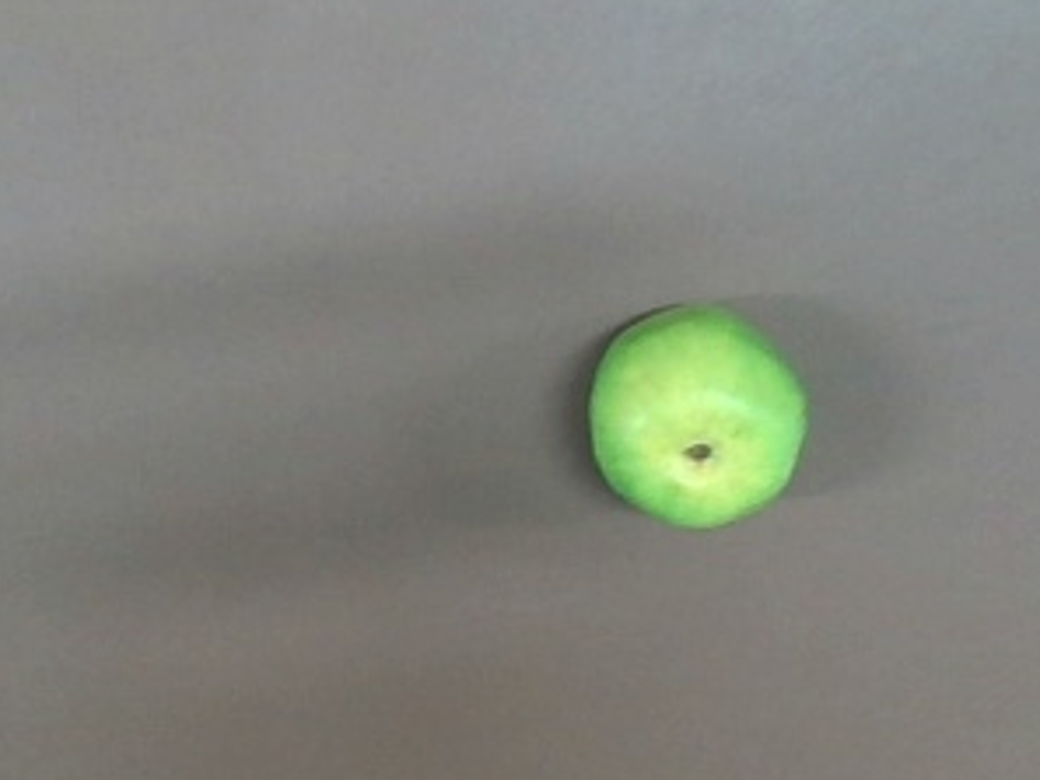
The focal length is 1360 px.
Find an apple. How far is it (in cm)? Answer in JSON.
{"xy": [695, 400], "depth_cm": 46.6}
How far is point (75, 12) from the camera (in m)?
0.526
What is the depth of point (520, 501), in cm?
55.3
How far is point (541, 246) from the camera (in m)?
0.523
